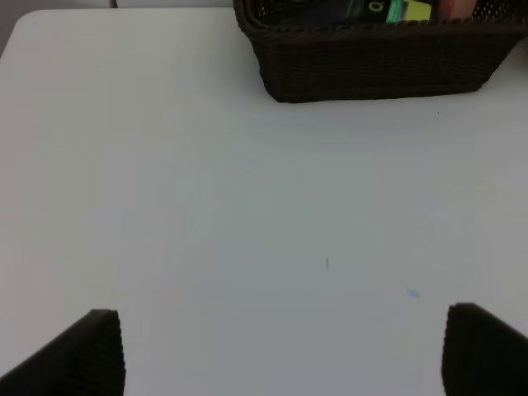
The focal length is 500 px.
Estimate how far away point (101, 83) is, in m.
0.550
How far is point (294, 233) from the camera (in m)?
0.442
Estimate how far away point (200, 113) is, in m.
0.527
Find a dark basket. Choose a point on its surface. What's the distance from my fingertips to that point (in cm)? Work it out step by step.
Where the fingertips would meet: pixel (282, 323), depth ≈ 12.4 cm
Dark basket: pixel (370, 66), depth ≈ 49.2 cm
Forward = object depth − fingertip depth = 49.2 − 12.4 = 36.8 cm
Right of the fingertips ≈ 9.7 cm
Down from the fingertips ≈ -16.2 cm
Straight-line distance = √(forward² + right² + down²) = √(36.8² + 9.7² + (-16.2)²) = 41.4 cm
